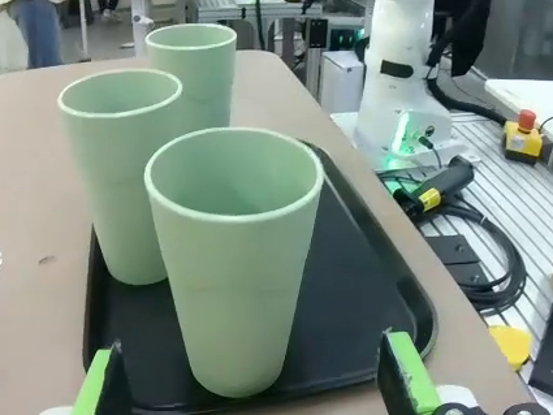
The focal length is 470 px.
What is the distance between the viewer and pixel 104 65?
2.703 ft

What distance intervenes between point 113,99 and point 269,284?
209 mm

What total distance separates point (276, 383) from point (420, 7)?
0.65 meters

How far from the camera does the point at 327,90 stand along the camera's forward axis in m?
2.27

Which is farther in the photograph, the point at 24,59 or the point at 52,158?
the point at 24,59

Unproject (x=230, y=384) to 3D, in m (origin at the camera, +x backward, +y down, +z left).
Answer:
(-0.284, 0.112, 0.028)

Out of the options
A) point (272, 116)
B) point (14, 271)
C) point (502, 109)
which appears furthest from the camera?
point (502, 109)

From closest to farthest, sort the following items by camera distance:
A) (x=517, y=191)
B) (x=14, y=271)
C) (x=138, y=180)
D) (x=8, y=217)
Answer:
(x=138, y=180)
(x=14, y=271)
(x=8, y=217)
(x=517, y=191)

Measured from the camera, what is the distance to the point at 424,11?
725mm

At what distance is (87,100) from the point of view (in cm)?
33.1

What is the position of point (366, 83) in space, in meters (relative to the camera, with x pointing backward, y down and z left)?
(-0.844, -0.227, -0.167)

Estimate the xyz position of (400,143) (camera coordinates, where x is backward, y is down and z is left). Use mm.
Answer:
(-834, -115, -225)

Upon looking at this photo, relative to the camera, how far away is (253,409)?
292 mm

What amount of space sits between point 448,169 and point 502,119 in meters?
0.36

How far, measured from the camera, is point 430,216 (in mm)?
723

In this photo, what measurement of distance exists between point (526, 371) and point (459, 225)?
278mm

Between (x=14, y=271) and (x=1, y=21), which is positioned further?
(x=1, y=21)

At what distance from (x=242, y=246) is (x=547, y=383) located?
1.464 feet

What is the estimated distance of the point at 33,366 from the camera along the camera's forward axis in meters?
0.30

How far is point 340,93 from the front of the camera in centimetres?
220.7

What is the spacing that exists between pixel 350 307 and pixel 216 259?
18.9cm

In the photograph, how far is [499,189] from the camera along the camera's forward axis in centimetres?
80.0

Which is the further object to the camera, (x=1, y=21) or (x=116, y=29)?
(x=116, y=29)
